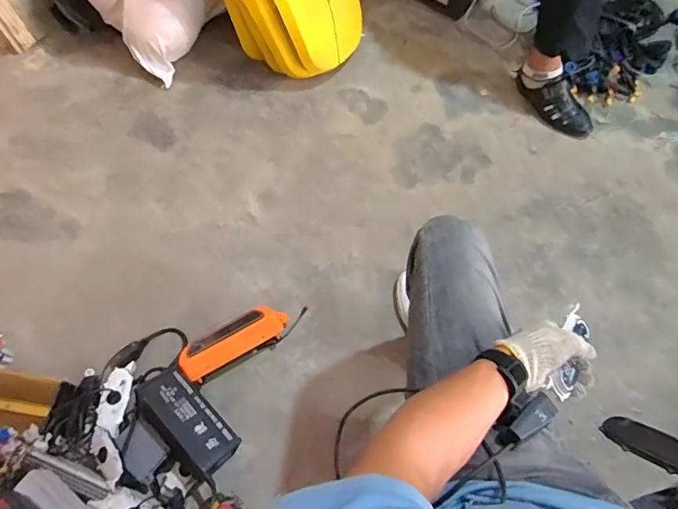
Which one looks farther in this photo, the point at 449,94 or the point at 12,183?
the point at 449,94

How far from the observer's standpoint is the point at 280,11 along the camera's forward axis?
4.012 ft

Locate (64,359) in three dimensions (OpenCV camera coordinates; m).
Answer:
(-0.591, 0.227, 1.027)

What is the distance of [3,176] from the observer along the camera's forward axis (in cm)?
122.4

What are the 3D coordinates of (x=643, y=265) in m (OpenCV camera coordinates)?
(0.741, 0.026, 1.162)

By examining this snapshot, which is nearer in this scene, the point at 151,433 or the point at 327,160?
the point at 151,433

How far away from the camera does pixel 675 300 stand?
110.1 centimetres

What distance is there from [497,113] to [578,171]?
287 mm

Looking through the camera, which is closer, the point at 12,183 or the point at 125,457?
the point at 125,457

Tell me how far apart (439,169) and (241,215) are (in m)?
0.55

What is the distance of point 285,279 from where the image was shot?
3.694 feet

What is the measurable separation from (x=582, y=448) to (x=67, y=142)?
1.44m

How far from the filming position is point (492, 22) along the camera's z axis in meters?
1.60

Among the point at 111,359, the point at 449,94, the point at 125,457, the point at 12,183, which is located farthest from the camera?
the point at 449,94

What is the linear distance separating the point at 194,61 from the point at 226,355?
924 mm

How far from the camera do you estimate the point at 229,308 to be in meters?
1.09

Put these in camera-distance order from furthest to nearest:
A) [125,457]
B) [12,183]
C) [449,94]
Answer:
[449,94] > [12,183] > [125,457]

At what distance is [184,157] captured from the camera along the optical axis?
1.29 metres

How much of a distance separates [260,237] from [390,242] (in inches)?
12.79

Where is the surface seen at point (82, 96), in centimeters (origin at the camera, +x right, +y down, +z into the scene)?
(-72.4, -44.5, 134.7)

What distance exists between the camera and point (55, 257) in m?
1.14

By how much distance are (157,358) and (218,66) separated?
0.91 meters

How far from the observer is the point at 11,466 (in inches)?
33.37
